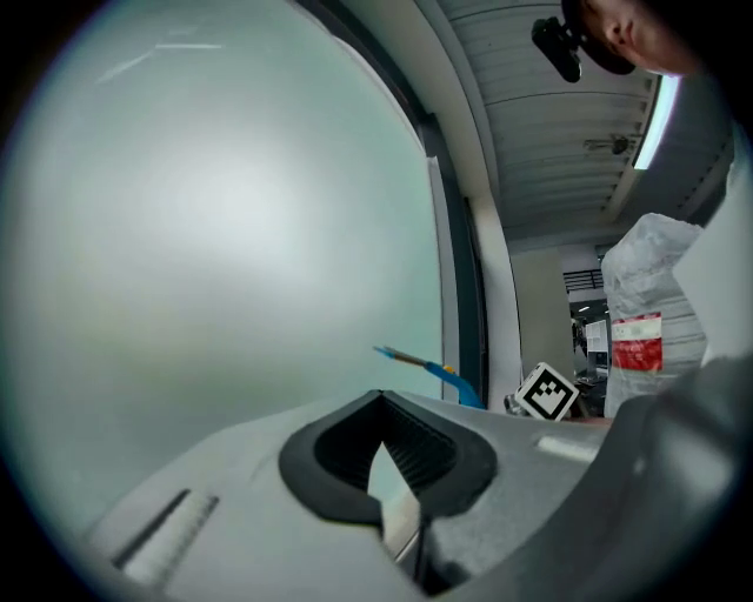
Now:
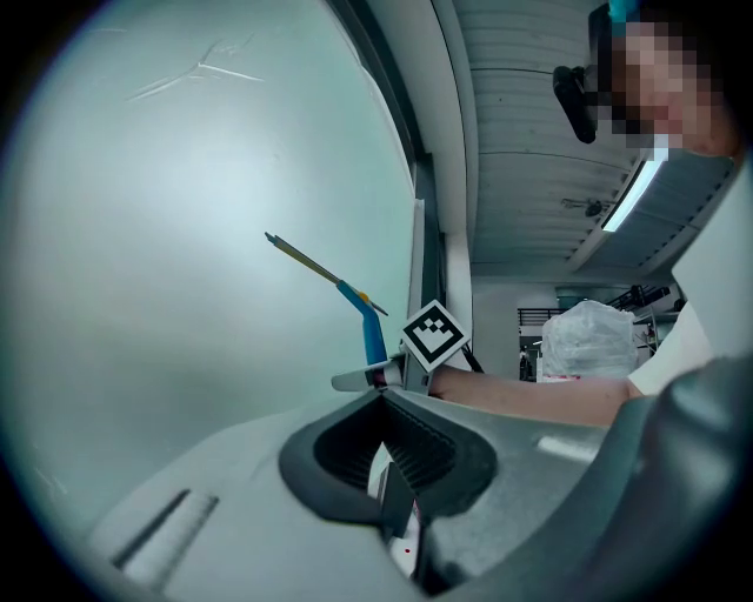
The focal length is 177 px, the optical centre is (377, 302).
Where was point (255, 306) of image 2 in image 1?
[222, 243]
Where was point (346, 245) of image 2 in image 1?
[346, 188]
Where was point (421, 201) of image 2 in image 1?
[434, 159]
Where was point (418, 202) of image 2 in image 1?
[430, 161]
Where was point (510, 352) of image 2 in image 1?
[560, 317]
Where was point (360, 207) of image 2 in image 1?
[358, 154]
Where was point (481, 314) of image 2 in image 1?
[523, 279]
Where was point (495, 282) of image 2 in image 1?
[533, 246]
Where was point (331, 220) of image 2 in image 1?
[320, 161]
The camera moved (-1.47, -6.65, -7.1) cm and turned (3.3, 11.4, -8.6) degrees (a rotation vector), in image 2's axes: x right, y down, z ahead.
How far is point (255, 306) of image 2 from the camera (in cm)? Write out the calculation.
Same point in image 1: (222, 243)
Lens distortion: too large to triangulate
Depth ≈ 16.2 cm
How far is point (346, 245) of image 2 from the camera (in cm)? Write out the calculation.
Same point in image 1: (346, 188)
Lens distortion: too large to triangulate
Depth ≈ 31.6 cm
